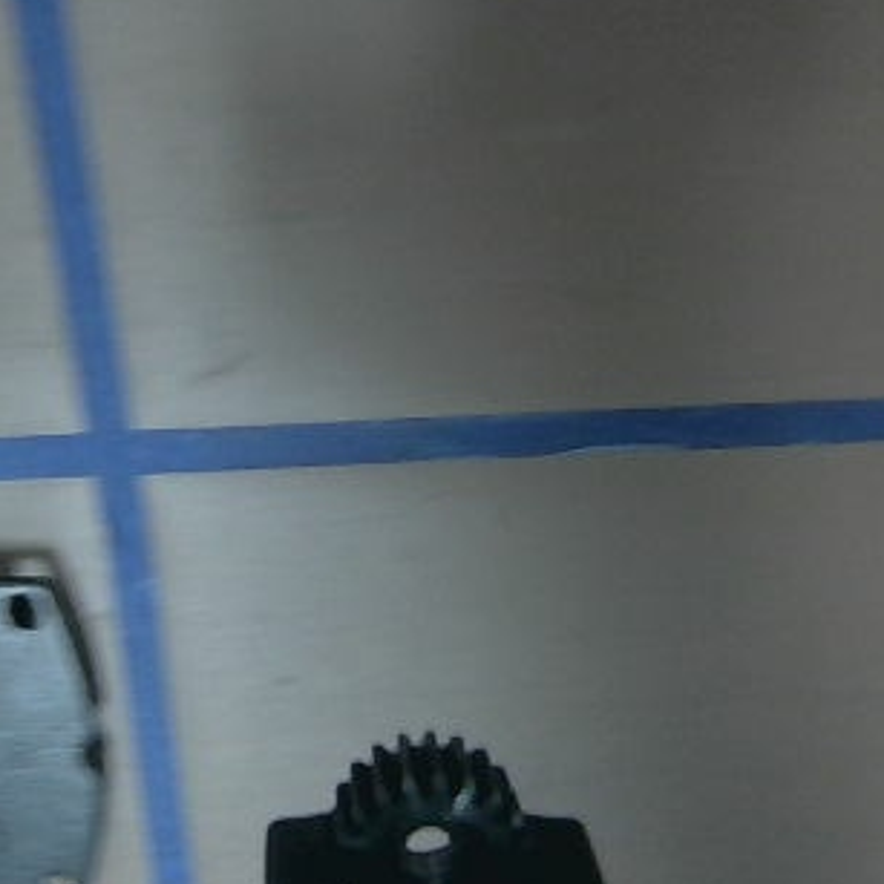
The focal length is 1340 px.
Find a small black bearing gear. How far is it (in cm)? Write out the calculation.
Position in the image: (424, 819)
Opposite edges: (339, 853), (520, 833)
Size in the image = sqrt((520 - 339)**2 + (853 - 833)**2) = 182 px
Actual size ~ 2.1 cm
Depth = focal length * actual size / size in the image = 1340 * 2.1 / 182 = 15.5 cm
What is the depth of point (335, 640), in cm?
30.0
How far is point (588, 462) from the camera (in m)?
0.284
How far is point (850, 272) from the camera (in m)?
0.268
